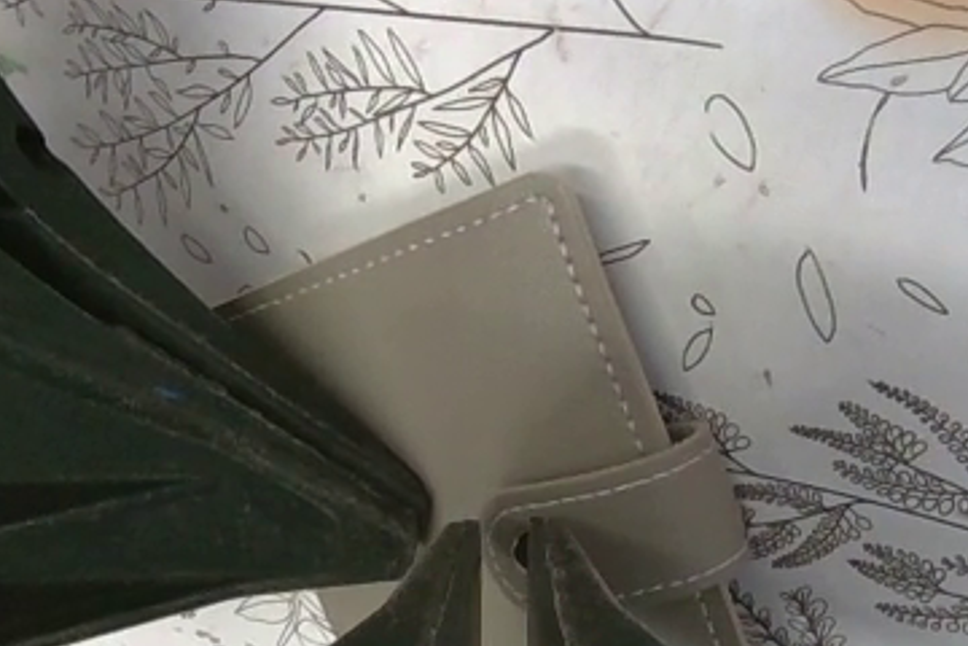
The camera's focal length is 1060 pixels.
Input: Please say distance from gripper finger tip until the wallet near 471,335.
(a) 5.4 centimetres
(b) 1.8 centimetres
(c) 1.0 centimetres
(d) 3.1 centimetres
Output: d
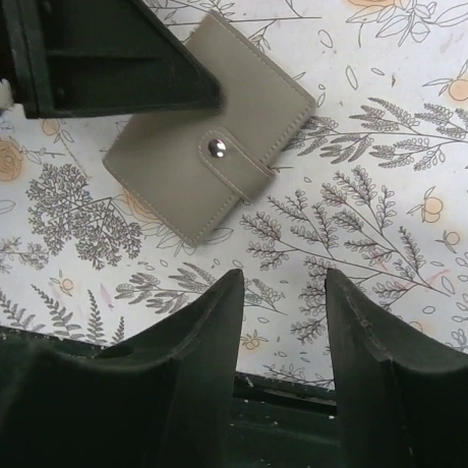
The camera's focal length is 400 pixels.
Input: Please say distance from gripper finger tip until the wallet near 188,163.
(a) 10.3 centimetres
(b) 14.8 centimetres
(c) 21.4 centimetres
Output: a
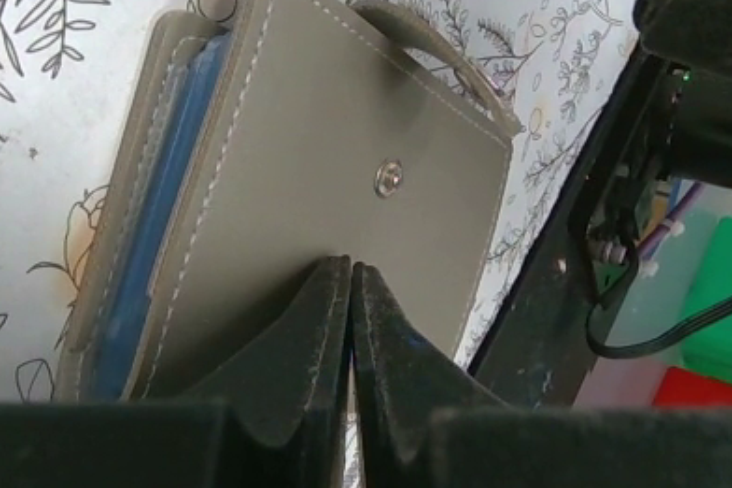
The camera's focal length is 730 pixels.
Input: Please say distance from gripper finger tip until the wallet near 290,139.
(a) 37.2 centimetres
(b) 7.9 centimetres
(c) 3.6 centimetres
(d) 17.1 centimetres
Output: c
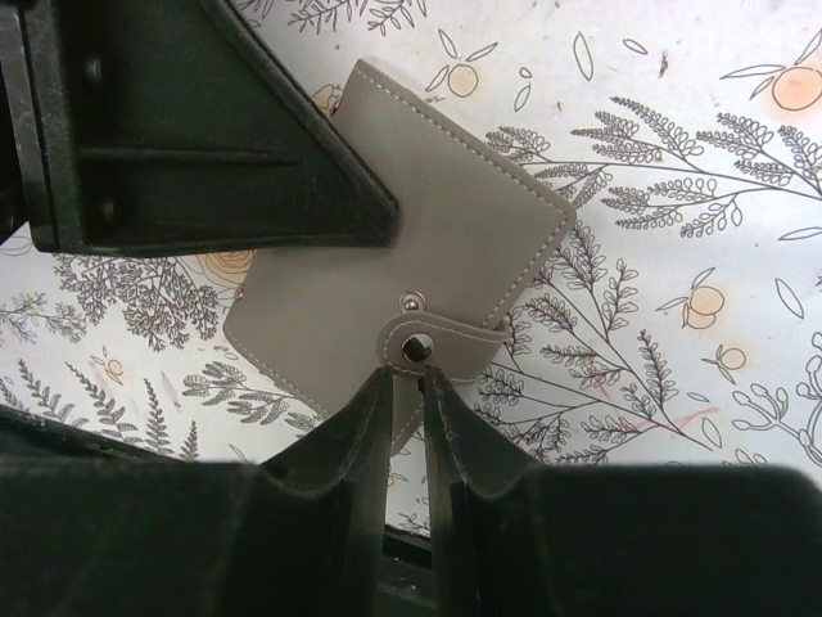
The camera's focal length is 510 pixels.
Input: Please say distance from gripper finger tip until the wallet near 321,315.
(a) 4.1 centimetres
(b) 8.5 centimetres
(c) 1.9 centimetres
(d) 17.9 centimetres
Output: a
